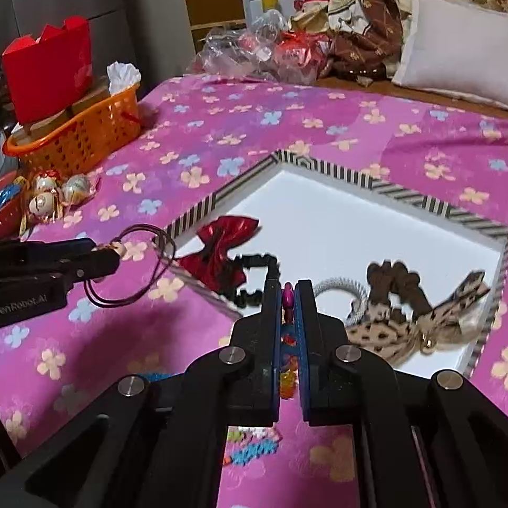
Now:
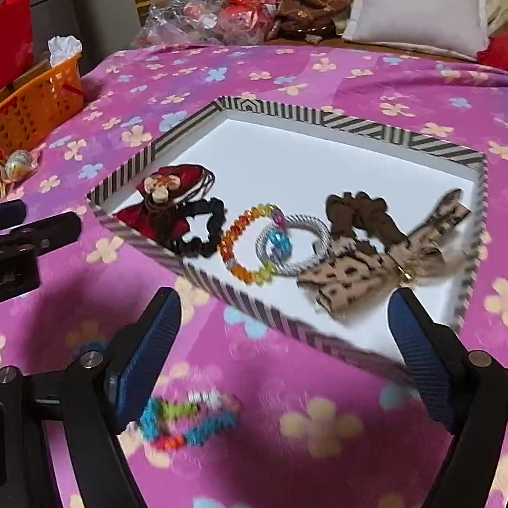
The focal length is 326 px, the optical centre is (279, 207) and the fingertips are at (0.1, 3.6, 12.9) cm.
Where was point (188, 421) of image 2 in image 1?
[235, 445]
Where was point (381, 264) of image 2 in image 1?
[408, 332]
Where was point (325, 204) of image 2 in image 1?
[367, 271]
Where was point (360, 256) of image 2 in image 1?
[391, 324]
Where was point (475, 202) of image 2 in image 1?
[496, 279]
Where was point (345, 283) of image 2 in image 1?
[376, 346]
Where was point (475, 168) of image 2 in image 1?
[502, 242]
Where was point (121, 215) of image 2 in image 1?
[184, 261]
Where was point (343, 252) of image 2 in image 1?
[378, 319]
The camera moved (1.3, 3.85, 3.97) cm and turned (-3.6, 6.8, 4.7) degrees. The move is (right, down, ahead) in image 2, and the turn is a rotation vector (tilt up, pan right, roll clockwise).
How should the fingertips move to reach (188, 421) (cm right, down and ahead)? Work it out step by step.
Same point in image 1: (235, 445)
Lens distortion: too large to triangulate
Estimated depth ≈ 16.4 cm
Right of the camera ≈ -5.6 cm
Down from the camera ≈ 13.2 cm
From the fingertips = (right, down, depth) - fingertips = (-5.6, 13.2, 16.4) - (0.1, 3.6, 12.9) = (-5.7, 9.6, 3.5) cm
Between the fingers? no
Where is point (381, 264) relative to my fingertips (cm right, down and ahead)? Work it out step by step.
Same point in image 1: (408, 332)
Lens distortion: too large to triangulate
Estimated depth ≈ 21.1 cm
Right of the camera ≈ 6.9 cm
Down from the camera ≈ 3.9 cm
From the fingertips = (right, down, depth) - fingertips = (6.9, 3.9, 21.1) - (0.1, 3.6, 12.9) = (6.8, 0.3, 8.2) cm
Between the fingers? no
